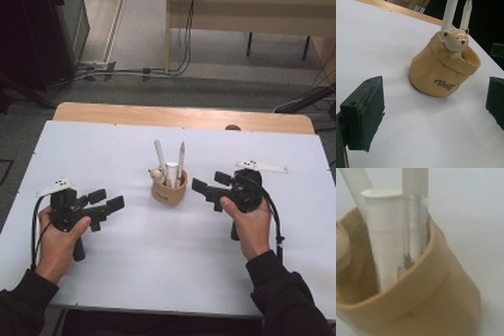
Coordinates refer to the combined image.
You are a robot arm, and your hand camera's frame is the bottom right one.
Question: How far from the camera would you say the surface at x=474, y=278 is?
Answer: 22.7cm

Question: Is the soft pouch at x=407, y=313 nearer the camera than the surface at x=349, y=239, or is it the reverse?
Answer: The soft pouch at x=407, y=313

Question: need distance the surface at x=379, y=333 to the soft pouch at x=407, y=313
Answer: 1.8cm

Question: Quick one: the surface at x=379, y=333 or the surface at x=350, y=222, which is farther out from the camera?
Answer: The surface at x=350, y=222

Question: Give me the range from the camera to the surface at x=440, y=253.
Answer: 15.4cm

